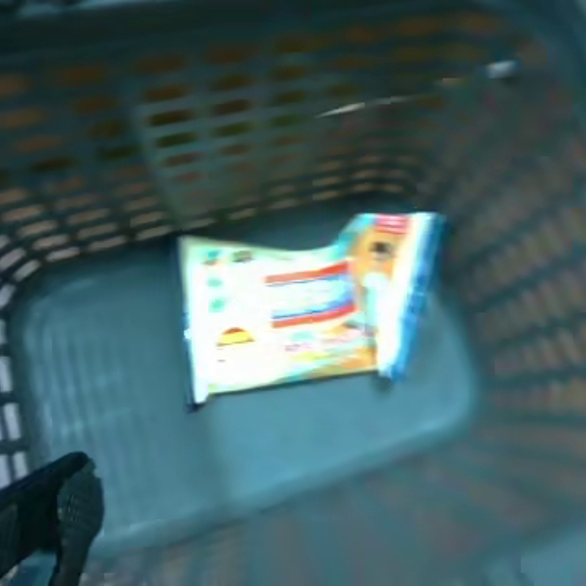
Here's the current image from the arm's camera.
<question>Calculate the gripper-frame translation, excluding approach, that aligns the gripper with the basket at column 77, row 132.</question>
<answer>16 centimeters to the left and 3 centimeters up</answer>
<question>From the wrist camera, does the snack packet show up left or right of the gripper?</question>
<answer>left</answer>
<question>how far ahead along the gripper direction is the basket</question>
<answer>approx. 22 centimeters</answer>
